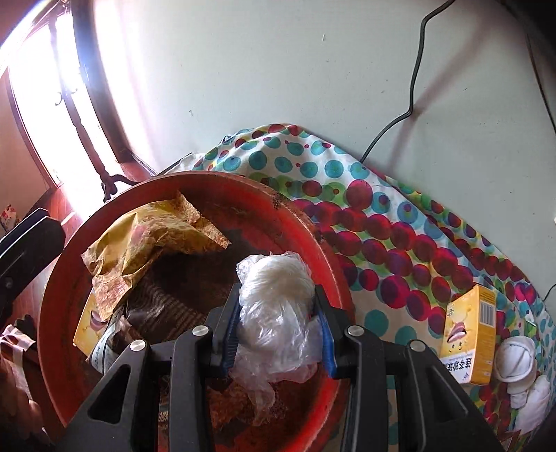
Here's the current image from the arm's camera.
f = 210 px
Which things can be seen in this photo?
A round reddish-brown bowl holding crumpled packaging and a white plastic bundle, a dotted cloth, a small yellow-orange box, a dark cable and black gripper fingers are in view.
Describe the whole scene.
Black gripper fingers reach over a round reddish-brown bowl that holds crumpled wrappers and a bundled white translucent plastic bag. The bowl sits on a cloth covered in colourful dots, with a small yellow-orange box and some white items to the right. A pale wall with a dark cable hanging against it is behind.
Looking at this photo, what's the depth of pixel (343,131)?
259 mm, roughly.
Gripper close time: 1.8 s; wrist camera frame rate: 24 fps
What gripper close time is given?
The gripper close time is 1.8 s.
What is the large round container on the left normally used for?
Holding things
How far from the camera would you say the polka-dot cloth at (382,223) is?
Looks like 221 mm.
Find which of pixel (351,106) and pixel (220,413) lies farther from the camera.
Pixel (351,106), by depth.
